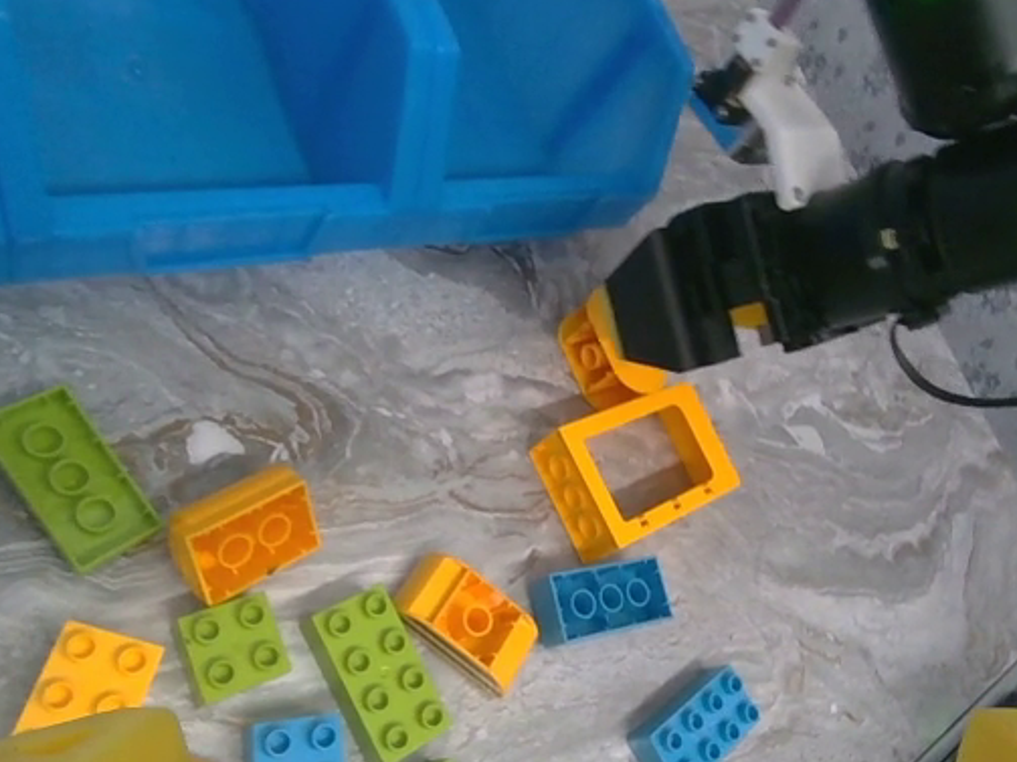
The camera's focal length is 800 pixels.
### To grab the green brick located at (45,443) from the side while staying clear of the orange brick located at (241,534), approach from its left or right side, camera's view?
left

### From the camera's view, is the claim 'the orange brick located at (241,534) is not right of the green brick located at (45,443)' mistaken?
yes

